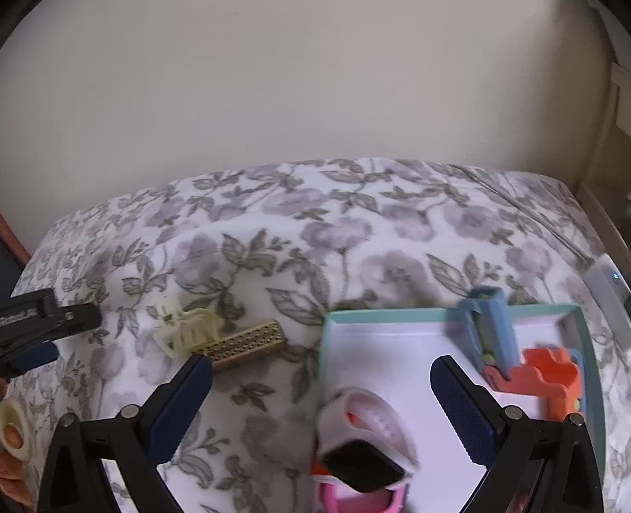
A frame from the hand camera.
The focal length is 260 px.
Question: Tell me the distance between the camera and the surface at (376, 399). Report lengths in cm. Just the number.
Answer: 12.8

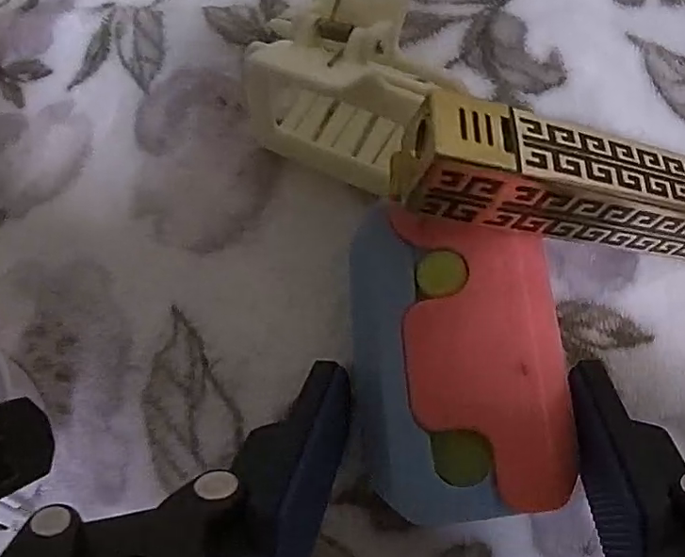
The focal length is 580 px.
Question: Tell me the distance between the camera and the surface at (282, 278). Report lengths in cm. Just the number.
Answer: 14.3

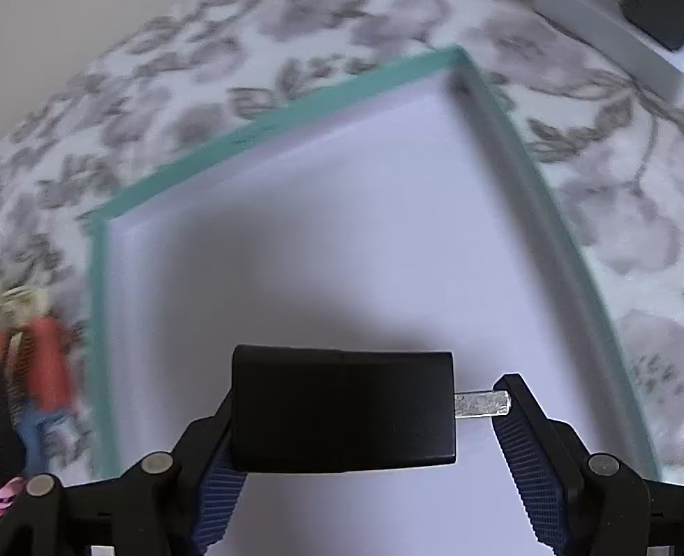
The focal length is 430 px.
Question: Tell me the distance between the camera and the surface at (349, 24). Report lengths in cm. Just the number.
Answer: 25.6

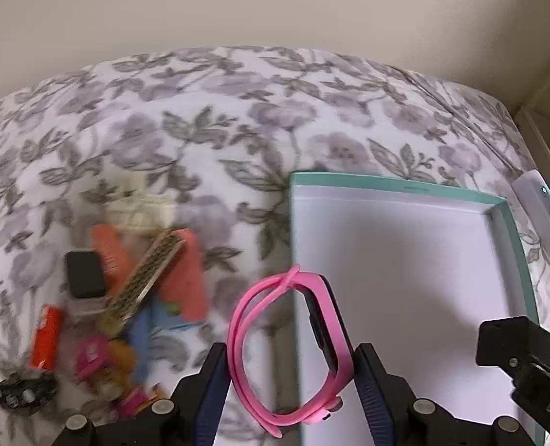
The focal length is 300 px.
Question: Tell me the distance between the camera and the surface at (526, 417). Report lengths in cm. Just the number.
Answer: 16.4

